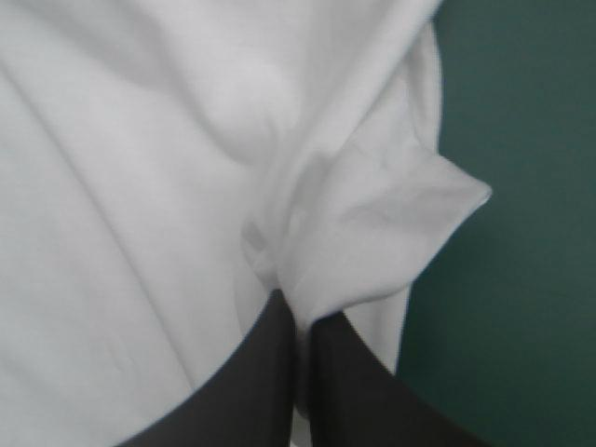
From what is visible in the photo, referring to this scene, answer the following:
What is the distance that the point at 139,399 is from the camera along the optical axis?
213 mm

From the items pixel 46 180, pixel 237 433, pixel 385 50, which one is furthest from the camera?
pixel 46 180

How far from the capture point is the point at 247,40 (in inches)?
7.33

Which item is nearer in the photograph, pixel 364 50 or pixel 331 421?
pixel 331 421

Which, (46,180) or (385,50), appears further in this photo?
(46,180)

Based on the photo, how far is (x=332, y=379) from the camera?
78 millimetres

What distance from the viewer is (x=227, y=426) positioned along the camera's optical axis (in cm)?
6.3

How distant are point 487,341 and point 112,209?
16.7 cm

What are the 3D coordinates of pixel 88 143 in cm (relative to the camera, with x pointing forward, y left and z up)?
(20.2, 9.1, 2.5)

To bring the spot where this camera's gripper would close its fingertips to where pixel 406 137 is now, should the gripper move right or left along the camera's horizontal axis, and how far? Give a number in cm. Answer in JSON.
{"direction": "right", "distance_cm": 4.0}

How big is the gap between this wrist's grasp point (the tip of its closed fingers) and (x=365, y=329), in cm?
6.6

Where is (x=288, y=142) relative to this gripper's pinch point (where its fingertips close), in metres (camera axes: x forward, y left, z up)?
(0.060, 0.005, 0.056)

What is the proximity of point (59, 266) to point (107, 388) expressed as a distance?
6.1cm

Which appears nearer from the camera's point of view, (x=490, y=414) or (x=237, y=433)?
(x=237, y=433)

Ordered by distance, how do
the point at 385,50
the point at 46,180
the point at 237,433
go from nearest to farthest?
the point at 237,433, the point at 385,50, the point at 46,180

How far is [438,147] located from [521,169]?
31 mm

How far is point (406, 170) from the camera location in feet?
0.554

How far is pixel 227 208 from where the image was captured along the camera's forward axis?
0.196 metres

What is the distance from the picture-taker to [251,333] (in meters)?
0.094

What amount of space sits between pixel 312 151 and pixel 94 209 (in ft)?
0.345

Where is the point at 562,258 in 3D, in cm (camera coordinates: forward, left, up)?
(17.6, -10.1, -2.1)

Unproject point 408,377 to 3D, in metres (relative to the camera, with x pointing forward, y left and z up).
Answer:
(0.193, -0.046, -0.073)

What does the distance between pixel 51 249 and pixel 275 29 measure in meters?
0.141

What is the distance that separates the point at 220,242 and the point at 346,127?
0.074 metres

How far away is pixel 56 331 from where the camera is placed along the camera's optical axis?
21.7 centimetres

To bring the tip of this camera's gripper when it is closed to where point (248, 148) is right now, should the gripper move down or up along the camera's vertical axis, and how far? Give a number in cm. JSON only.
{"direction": "up", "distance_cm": 5.4}

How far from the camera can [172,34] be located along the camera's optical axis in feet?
0.615
